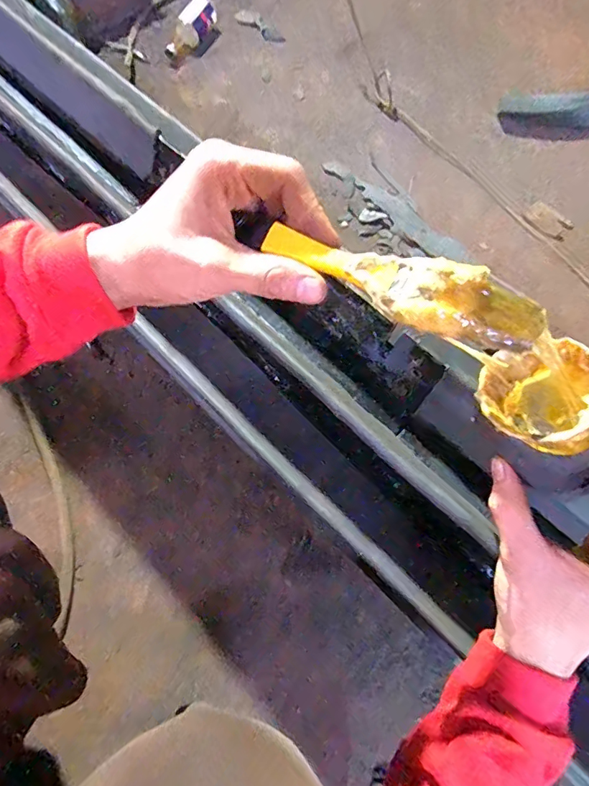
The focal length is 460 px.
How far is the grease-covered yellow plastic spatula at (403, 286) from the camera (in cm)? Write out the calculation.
Endpoints: (260, 246), (547, 327)
Real size: about 14.5 cm
Apparent size = sqrt((547 - 260)^2 + (327 - 246)^2) = 298 px
Distance = focal length * real size / apparent size = 460 * 14.5 / 298 = 22.4 cm
